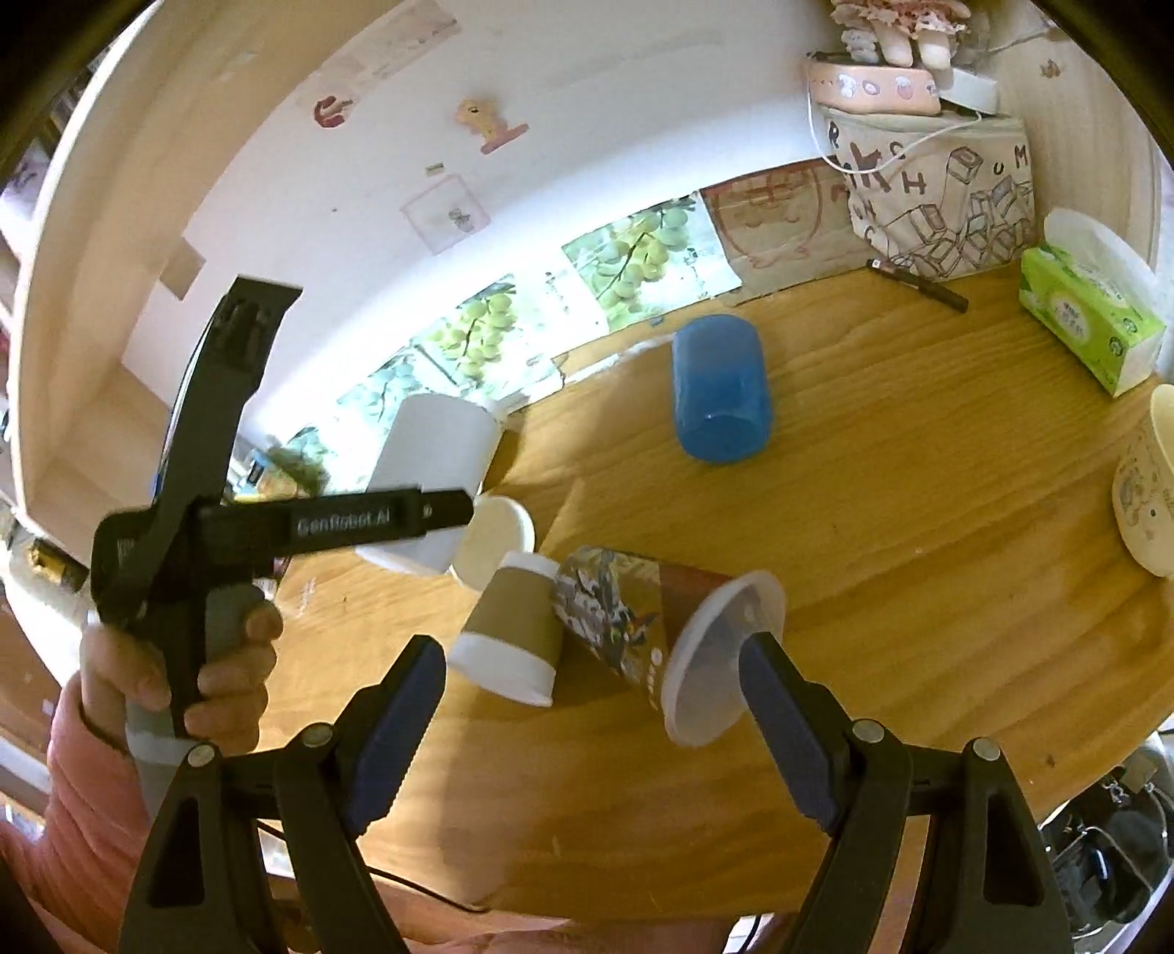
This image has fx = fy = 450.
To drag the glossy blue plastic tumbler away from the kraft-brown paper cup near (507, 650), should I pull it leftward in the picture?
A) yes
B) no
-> B) no
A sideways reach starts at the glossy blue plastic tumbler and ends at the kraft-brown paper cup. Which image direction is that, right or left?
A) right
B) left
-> B) left
